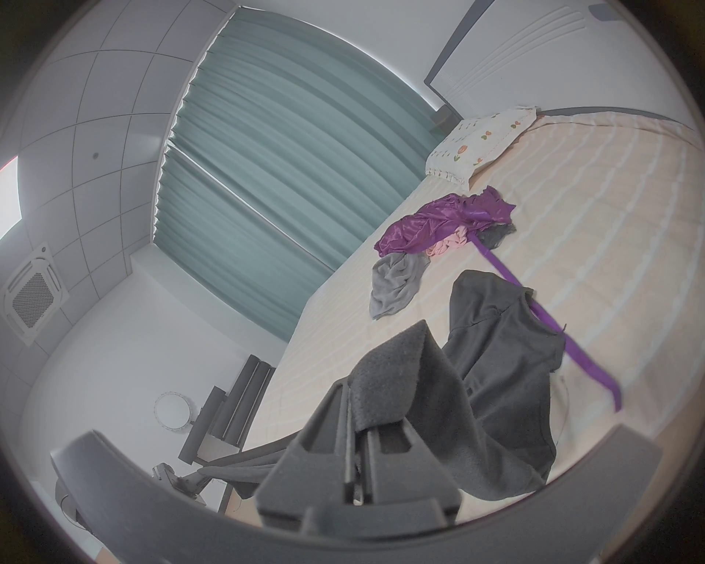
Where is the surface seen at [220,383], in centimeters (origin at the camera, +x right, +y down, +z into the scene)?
(-178.8, 136.4, 207.7)

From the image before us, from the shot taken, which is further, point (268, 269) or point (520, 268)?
point (268, 269)

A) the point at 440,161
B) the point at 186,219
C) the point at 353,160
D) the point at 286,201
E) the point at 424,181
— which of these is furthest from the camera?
the point at 186,219

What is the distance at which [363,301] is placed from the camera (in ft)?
2.516

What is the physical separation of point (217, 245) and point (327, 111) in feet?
6.190

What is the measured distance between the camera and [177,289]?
2135 mm

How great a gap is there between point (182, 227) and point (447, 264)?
294.2cm

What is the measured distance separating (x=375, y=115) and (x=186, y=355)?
3430 millimetres

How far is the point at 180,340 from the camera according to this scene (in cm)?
200.1

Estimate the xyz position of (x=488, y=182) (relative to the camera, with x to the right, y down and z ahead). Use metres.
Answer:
(0.444, -0.325, 0.494)

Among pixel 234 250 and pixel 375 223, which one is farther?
pixel 234 250

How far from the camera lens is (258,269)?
2.137 m

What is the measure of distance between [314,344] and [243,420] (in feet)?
6.620

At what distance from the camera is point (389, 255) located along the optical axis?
1.784 feet

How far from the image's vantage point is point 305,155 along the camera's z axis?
1405 mm

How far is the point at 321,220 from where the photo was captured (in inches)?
67.60

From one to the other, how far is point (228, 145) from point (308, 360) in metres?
1.993

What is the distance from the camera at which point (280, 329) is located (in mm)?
2724

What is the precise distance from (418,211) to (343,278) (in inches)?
30.51

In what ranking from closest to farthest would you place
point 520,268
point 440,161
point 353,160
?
point 520,268, point 440,161, point 353,160

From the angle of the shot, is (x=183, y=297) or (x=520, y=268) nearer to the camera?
(x=520, y=268)

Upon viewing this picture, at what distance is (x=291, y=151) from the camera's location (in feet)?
4.560

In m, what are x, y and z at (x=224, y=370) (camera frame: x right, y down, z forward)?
(-1.771, 1.223, 2.206)
